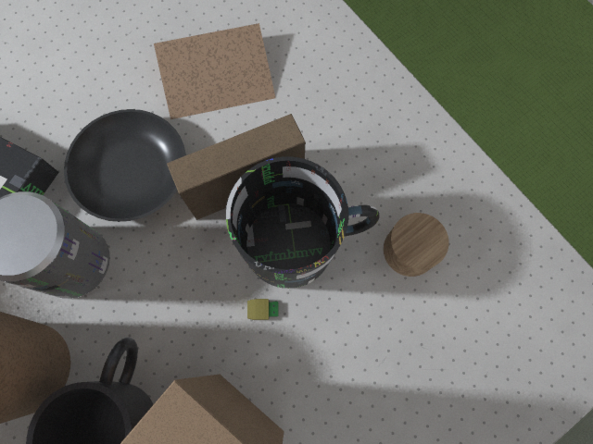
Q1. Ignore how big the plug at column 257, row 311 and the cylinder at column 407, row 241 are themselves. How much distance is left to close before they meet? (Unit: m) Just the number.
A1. 0.116

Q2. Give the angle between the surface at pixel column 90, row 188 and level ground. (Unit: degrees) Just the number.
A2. 33

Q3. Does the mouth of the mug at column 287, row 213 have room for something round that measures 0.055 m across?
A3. yes

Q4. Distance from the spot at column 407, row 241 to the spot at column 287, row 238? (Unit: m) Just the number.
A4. 0.118

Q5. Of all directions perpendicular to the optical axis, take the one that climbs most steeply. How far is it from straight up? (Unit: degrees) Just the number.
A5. 74

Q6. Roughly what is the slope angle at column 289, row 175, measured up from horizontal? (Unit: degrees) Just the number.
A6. 88

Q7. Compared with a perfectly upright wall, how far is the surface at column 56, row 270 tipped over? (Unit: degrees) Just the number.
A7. 0

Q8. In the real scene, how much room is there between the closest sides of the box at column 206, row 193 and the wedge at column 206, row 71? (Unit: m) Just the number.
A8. 0.066

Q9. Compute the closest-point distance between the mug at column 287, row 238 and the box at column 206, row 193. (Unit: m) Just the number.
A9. 0.013

